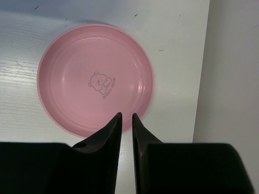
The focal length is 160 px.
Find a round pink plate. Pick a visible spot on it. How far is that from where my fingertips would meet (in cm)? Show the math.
Where the fingertips would meet: pixel (126, 116), depth ≈ 14.9 cm
Round pink plate: pixel (80, 69), depth ≈ 28.3 cm
Forward = object depth − fingertip depth = 28.3 − 14.9 = 13.4 cm
Right of the fingertips ≈ -8.7 cm
Down from the fingertips ≈ -6.7 cm
Straight-line distance = √(forward² + right² + down²) = √(13.4² + (-8.7)² + (-6.7)²) = 17.3 cm
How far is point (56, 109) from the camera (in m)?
0.270
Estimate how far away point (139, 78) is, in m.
0.319
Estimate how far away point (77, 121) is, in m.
0.284
